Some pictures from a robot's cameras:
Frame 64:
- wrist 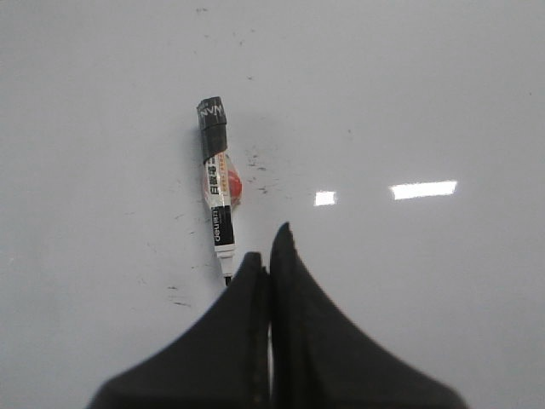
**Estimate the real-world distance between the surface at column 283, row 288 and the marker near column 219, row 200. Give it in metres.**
Approximately 0.209 m.

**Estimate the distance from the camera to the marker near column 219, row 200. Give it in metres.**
I'd say 0.305 m.

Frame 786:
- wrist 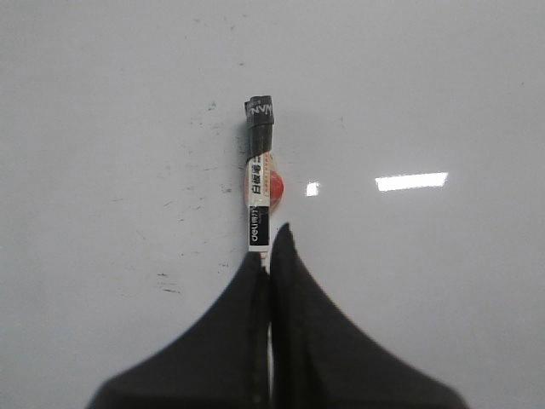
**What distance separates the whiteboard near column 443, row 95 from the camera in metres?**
The camera is 0.330 m from the whiteboard near column 443, row 95.

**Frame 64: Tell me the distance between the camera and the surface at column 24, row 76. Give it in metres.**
Somewhere near 0.352 m.

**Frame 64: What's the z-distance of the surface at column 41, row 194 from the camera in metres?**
The camera is 0.338 m from the surface at column 41, row 194.

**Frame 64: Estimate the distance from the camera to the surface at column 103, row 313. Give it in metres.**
That's 0.325 m.

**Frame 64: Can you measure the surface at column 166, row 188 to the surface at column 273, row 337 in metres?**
approx 0.245 m

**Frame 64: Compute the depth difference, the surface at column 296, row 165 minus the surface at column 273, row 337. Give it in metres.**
0.224 m, approximately.

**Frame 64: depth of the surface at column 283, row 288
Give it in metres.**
Depth: 0.101 m.

